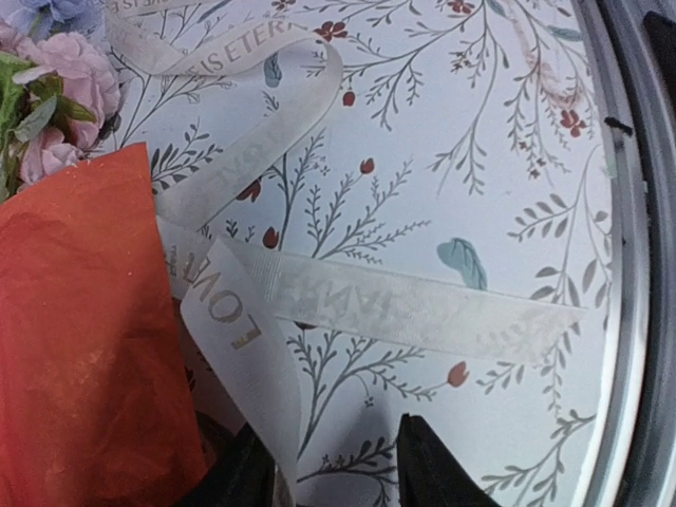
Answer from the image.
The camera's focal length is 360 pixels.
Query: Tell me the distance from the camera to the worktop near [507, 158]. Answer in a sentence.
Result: It's 13 centimetres away.
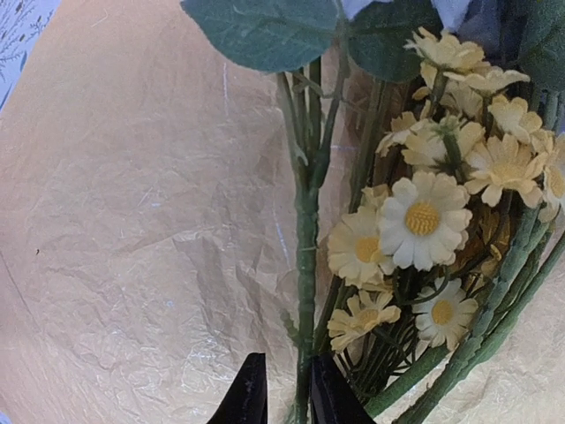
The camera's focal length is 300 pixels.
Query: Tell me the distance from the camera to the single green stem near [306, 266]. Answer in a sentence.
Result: It's 10 centimetres away.
